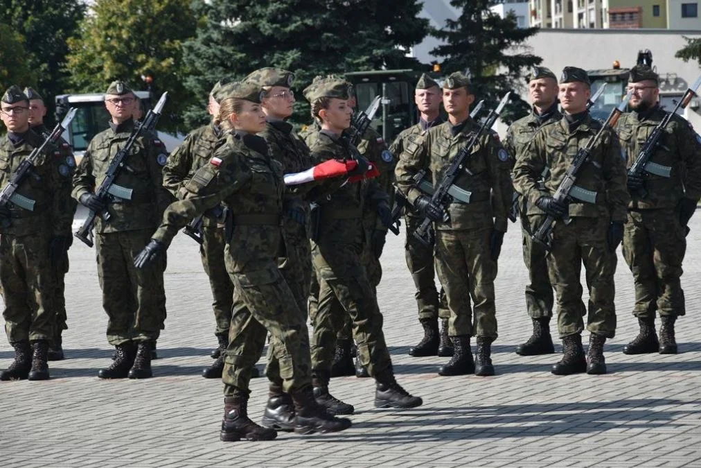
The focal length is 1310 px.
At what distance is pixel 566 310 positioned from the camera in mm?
9367

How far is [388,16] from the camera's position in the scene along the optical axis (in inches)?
1486

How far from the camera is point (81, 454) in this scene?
7.37 meters

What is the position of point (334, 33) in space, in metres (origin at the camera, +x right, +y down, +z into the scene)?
(-0.45, -5.54, 36.38)

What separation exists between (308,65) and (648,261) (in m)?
25.8

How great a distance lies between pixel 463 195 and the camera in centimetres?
930

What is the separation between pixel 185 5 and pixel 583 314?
4604 centimetres

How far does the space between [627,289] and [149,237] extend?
5.92m

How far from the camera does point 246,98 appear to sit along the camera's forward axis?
7.36 metres

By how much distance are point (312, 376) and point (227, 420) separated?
0.92 m

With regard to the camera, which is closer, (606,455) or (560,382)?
(606,455)

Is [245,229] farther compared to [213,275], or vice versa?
[213,275]

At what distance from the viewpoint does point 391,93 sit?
3509 centimetres

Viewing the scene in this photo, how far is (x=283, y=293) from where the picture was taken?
7.35m

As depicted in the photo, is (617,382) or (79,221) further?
(79,221)

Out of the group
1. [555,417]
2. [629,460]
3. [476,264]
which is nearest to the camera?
[629,460]

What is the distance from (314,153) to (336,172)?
670 mm

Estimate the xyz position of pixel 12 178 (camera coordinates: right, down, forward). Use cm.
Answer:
(-263, -43, 1020)

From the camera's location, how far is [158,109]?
10.1 metres

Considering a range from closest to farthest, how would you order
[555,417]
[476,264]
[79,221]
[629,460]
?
[629,460]
[555,417]
[476,264]
[79,221]

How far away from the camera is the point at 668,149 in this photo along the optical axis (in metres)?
10.1

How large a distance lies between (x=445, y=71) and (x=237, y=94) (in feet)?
118

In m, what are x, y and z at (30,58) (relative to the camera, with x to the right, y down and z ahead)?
(-12.96, -7.09, 53.16)
